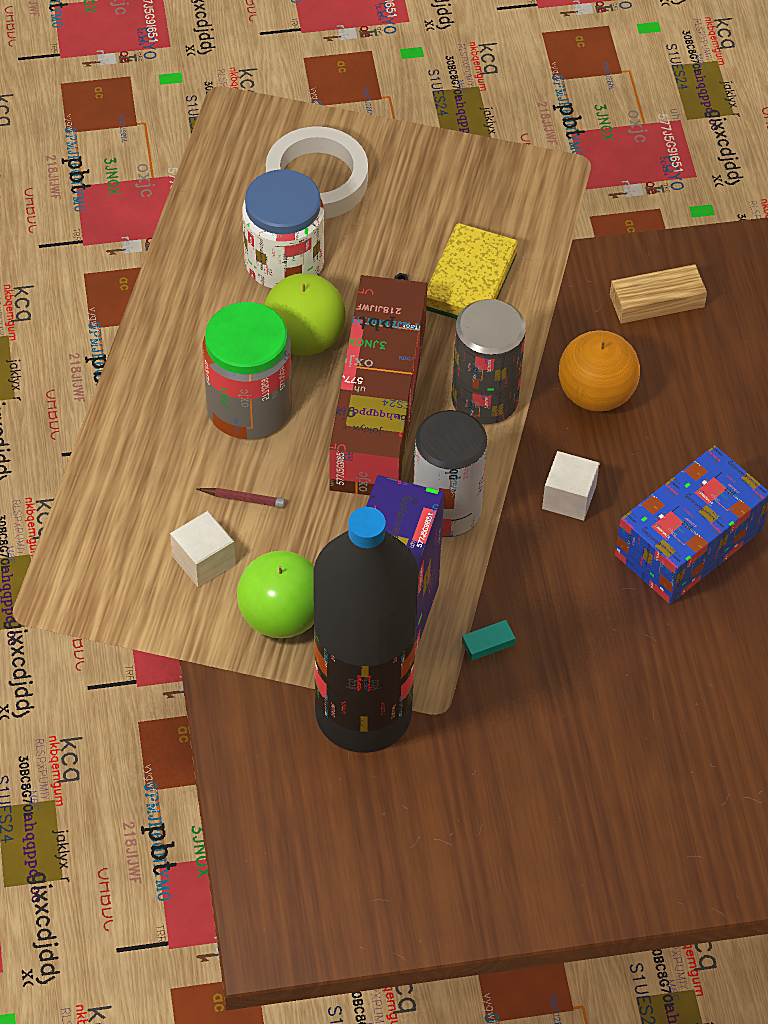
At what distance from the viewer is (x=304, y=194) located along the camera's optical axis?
2.591 metres

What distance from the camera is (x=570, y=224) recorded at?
106.57 inches

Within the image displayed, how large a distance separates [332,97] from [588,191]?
0.394 m

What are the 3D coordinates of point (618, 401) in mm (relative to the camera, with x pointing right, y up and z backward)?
(227, 107, -2541)

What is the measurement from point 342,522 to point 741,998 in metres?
0.850

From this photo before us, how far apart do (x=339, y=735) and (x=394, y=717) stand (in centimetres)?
5.6

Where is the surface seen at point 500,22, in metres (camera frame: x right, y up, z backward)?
(0.169, 0.709, -3.811)

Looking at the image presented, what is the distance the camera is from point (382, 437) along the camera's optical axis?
8.103 feet

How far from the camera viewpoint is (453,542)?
8.168ft

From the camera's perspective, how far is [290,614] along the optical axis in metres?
2.376

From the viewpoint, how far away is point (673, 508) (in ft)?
7.998

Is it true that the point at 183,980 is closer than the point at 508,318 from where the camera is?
No

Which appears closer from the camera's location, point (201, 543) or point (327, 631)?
point (327, 631)

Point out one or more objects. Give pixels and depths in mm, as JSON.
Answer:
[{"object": "block", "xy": [570, 485], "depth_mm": 2478}]

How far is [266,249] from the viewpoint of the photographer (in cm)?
259.9

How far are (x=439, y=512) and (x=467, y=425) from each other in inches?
4.63

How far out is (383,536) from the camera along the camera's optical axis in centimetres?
213.5

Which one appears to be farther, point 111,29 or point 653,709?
point 111,29
